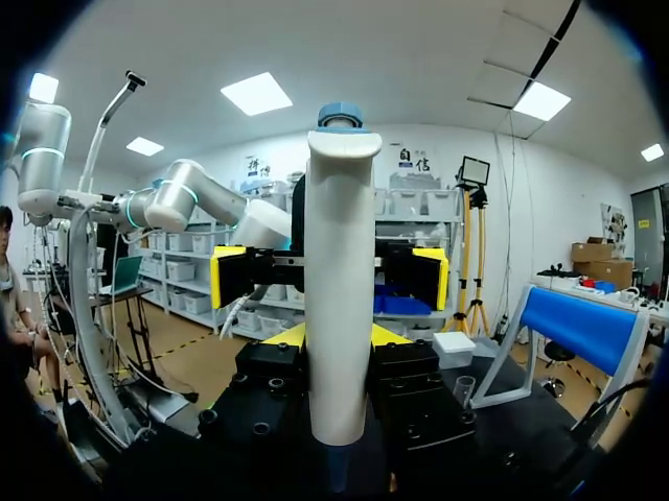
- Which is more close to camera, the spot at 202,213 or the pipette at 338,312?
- the pipette at 338,312
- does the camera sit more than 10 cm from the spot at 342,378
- no
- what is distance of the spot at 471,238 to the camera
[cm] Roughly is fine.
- 211 cm
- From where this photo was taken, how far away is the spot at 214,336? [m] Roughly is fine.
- 2.12 m
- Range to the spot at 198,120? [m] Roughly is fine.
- 2.08 m
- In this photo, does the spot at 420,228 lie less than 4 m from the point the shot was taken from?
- yes
